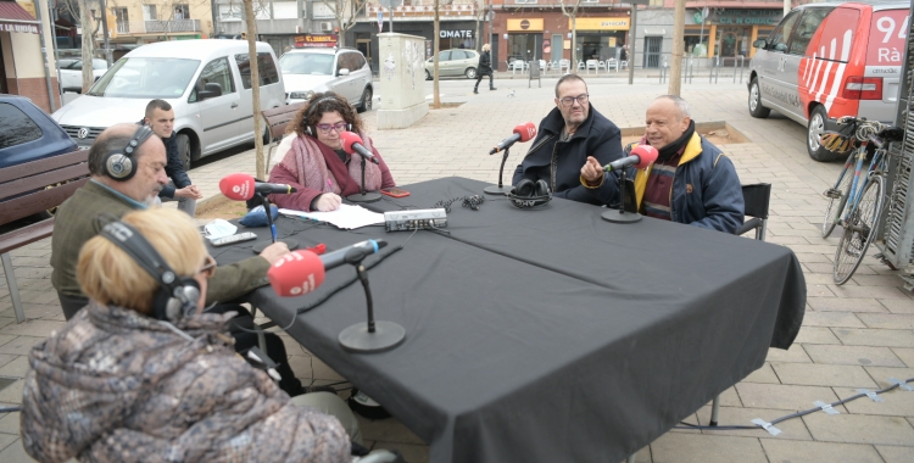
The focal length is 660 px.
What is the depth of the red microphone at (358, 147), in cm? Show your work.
Edges: (349, 131), (374, 163)
True size parallel to the image plane ≈ 21.4 cm
Size in the image = sqrt((374 - 349)^2 + (163 - 131)^2) = 41 px
Depth = focal length * true size / size in the image = 660 * 21.4 / 41 = 344.5 cm
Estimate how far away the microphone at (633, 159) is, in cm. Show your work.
Edges: (608, 171), (649, 145)
True size parallel to the image plane ≈ 21.9 cm
Size in the image = sqrt((649 - 608)^2 + (171 - 145)^2) = 49 px
Depth = focal length * true size / size in the image = 660 * 21.9 / 49 = 295.0 cm
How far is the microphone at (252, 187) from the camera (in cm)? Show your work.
Edges: (219, 188), (295, 188)
True size parallel to the image plane ≈ 31.3 cm
Size in the image = 295 - 219 = 76 px
Depth = focal length * true size / size in the image = 660 * 31.3 / 76 = 271.8 cm
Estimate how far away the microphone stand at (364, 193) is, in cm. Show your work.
Edges: (362, 155), (362, 202)
True size parallel to the image plane ≈ 26.3 cm
Size in the image = 202 - 155 = 47 px
Depth = focal length * true size / size in the image = 660 * 26.3 / 47 = 369.3 cm
